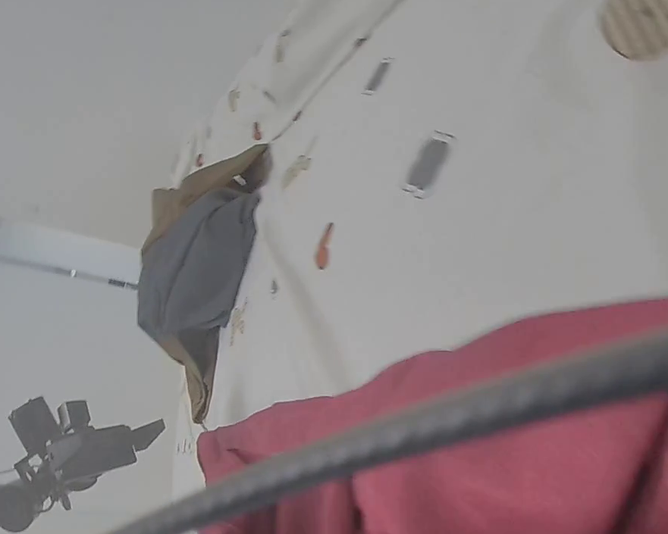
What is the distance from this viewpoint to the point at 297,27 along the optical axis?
590 mm

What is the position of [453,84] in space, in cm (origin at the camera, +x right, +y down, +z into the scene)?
(7.3, -12.6, 25.7)

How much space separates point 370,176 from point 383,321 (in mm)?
136

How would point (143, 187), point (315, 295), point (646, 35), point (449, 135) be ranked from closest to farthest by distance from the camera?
point (646, 35) < point (449, 135) < point (315, 295) < point (143, 187)

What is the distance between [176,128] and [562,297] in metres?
1.590

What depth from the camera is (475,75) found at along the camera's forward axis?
237mm

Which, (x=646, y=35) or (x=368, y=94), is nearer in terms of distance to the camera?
(x=646, y=35)

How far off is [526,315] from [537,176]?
0.065 metres

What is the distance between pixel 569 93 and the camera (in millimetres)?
159

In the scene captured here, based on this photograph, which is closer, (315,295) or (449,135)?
(449,135)

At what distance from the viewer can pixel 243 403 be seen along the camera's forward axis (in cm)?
48.8

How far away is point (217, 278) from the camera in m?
0.661

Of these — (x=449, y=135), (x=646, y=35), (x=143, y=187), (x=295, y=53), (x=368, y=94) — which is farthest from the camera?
(x=143, y=187)

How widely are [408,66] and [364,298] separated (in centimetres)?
21.5

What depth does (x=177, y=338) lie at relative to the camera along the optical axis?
0.717m

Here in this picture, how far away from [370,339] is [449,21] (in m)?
0.265

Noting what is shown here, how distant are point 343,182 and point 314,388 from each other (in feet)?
0.609

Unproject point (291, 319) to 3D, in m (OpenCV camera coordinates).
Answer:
(-0.042, 0.049, 0.393)

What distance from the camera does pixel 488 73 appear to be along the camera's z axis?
0.225 meters

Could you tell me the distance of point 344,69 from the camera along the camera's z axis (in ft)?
1.740

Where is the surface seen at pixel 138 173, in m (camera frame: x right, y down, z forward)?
(-0.844, -0.420, 1.732)

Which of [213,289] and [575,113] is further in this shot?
[213,289]

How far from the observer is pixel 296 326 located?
1.225 feet
